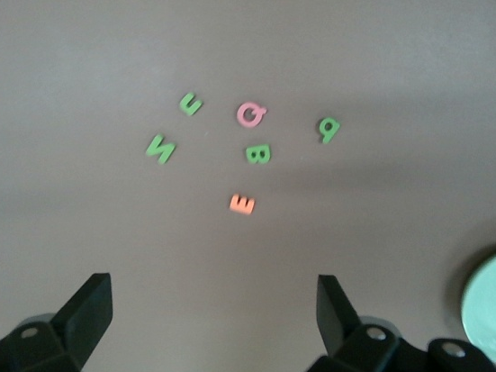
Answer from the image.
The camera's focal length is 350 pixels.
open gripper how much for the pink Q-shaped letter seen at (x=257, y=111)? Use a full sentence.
A grasp on the pink Q-shaped letter seen at (x=257, y=111) requires a jaw opening of about 3.3 cm.
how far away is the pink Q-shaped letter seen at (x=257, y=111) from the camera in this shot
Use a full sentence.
Along the camera's viewing axis, the pink Q-shaped letter seen at (x=257, y=111) is 46.8 cm out.
